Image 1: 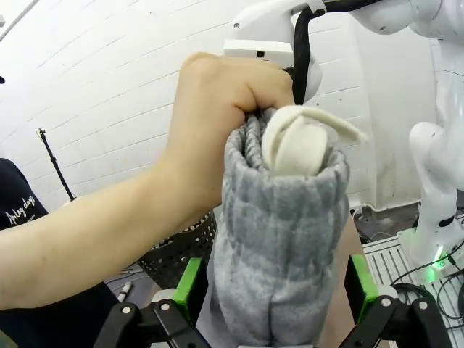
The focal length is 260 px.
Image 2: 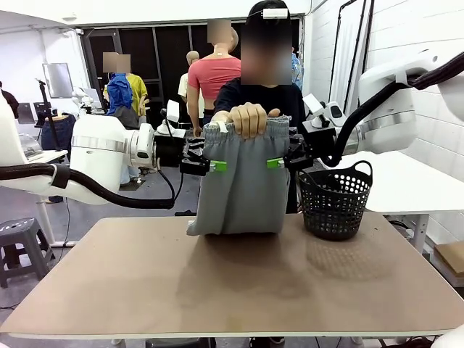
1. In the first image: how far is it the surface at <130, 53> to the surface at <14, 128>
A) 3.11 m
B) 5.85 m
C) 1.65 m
C
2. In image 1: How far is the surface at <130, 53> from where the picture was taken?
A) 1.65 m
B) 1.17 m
A
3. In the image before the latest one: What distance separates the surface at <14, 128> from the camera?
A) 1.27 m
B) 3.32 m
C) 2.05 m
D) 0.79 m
C
